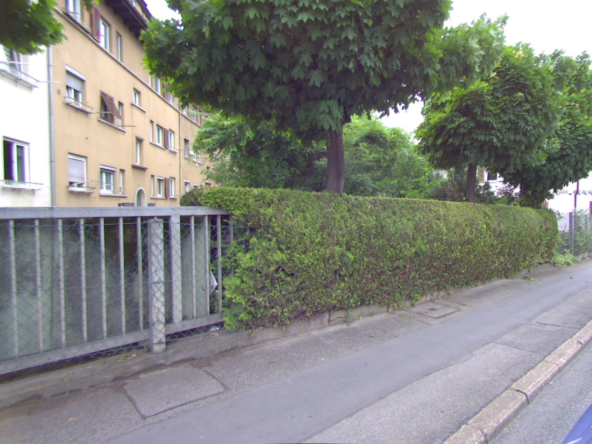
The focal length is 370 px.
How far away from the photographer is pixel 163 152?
22.7 metres

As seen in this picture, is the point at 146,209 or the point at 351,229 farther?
the point at 351,229

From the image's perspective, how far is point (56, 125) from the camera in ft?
41.2

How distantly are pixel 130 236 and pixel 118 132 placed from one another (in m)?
15.7

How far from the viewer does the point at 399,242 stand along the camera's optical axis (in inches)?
202

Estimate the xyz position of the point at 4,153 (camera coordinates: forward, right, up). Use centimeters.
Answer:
(1202, -921, 208)

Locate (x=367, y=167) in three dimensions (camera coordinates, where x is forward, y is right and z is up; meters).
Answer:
(12.71, 2.51, 1.84)

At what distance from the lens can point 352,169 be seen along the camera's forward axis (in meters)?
12.6

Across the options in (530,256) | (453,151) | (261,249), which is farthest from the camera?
(530,256)

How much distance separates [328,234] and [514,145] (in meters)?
4.88

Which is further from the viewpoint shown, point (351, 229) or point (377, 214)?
point (377, 214)

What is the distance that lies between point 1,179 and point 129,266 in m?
11.5

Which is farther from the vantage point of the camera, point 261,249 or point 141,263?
point 261,249

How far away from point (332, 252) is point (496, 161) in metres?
5.17

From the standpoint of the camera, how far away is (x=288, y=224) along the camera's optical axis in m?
3.89

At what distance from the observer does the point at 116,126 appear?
16603 millimetres

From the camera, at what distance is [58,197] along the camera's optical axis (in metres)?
12.6

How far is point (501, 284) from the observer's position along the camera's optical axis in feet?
24.0

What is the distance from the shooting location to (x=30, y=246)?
9.17 ft

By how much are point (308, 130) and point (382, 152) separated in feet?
27.0

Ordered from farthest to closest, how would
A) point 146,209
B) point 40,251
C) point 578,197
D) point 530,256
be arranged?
point 578,197 > point 530,256 > point 146,209 > point 40,251

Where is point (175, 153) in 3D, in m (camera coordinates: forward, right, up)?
(24.98, -8.07, 4.43)

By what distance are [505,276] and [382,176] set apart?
5.76 m
